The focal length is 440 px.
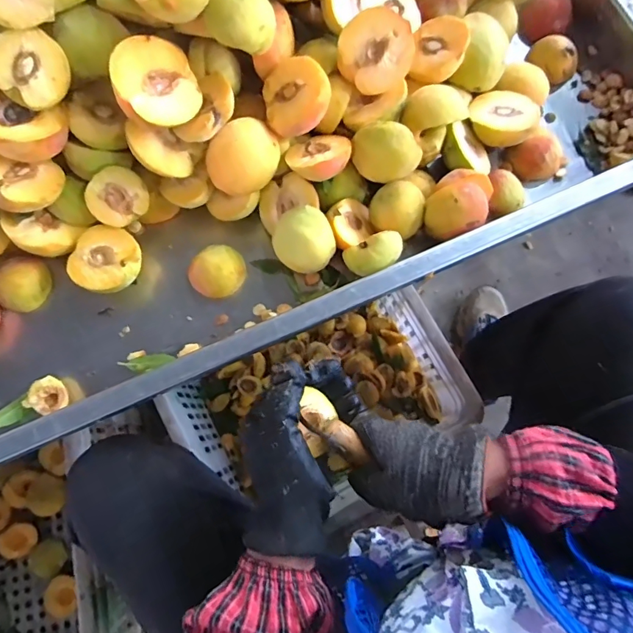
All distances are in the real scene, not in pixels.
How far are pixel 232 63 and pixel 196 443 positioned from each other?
44.0 centimetres

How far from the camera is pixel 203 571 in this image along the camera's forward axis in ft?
1.233

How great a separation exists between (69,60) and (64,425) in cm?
31.3

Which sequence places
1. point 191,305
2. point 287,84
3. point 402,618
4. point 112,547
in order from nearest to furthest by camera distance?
1. point 402,618
2. point 112,547
3. point 287,84
4. point 191,305

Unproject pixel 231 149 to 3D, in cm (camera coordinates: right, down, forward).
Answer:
(-7.7, -15.2, 40.1)

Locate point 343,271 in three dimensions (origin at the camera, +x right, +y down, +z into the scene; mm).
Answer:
(28, -47, 459)

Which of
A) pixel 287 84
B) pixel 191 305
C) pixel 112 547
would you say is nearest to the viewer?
pixel 112 547

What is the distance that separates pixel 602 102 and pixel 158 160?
49.0 centimetres

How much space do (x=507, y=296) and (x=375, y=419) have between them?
630mm

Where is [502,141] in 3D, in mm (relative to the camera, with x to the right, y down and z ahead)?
(193, -182, 457)

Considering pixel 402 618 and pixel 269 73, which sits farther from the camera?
pixel 269 73

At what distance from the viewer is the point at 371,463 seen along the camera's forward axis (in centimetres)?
33.7

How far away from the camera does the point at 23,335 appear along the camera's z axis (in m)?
0.462

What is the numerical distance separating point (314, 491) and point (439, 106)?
351 mm

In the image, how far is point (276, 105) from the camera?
405 mm

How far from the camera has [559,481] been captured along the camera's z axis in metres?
0.283

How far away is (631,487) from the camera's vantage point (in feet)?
0.966

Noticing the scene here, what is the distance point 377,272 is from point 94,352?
293mm

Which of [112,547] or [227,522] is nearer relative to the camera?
[112,547]

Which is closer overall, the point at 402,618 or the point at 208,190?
the point at 402,618

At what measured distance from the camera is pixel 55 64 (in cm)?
36.5

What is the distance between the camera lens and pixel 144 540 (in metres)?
0.365

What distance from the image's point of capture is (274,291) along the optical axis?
0.453 metres
